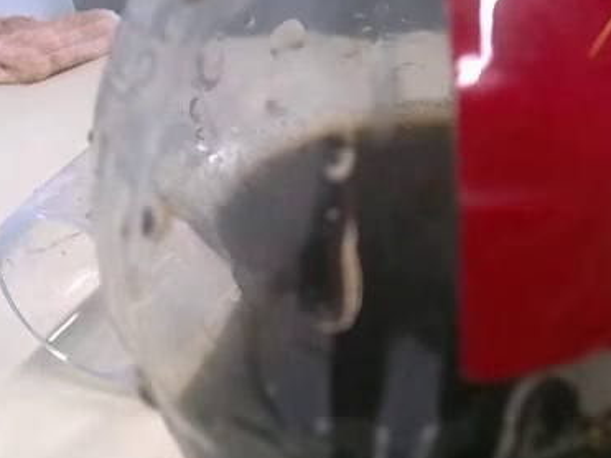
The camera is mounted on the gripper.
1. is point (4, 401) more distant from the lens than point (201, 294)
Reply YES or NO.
YES
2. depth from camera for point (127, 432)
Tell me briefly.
Approximately 8.1 in.
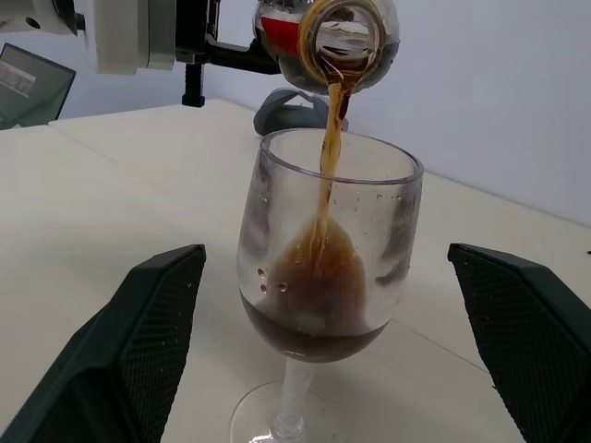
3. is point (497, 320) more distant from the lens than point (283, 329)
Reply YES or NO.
NO
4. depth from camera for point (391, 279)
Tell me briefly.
Approximately 5.4 in.
